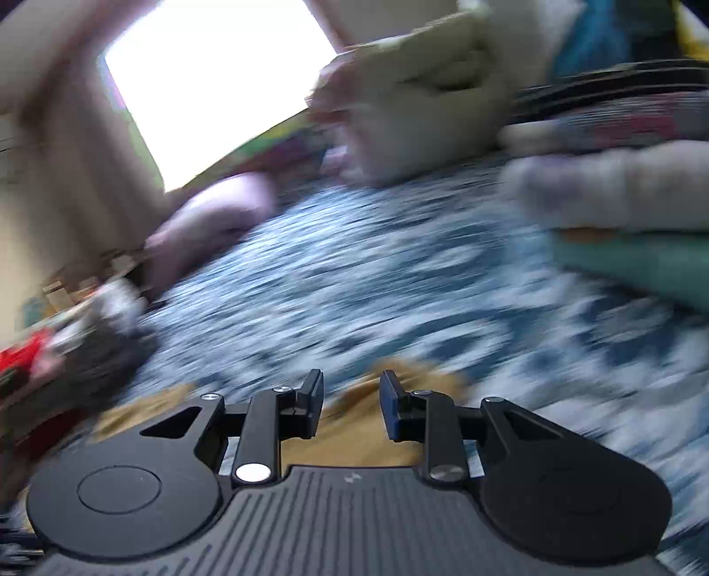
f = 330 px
(1) From where the camera stands, is point (416,102) or point (447,483) closer?
Solution: Point (447,483).
(2) From where the camera stands, is point (328,500) or point (599,277) closer?
Solution: Point (328,500).
(3) From where the camera stands, is point (251,172) or point (516,180) closer?
Solution: Point (516,180).
(4) How far away does point (619,208) sit from the point where this was shot?
Solution: 6.2 inches.
(5) What's the as-the-crow-flies distance from point (516,180) to point (416,102)?
Solution: 20.6 inches.
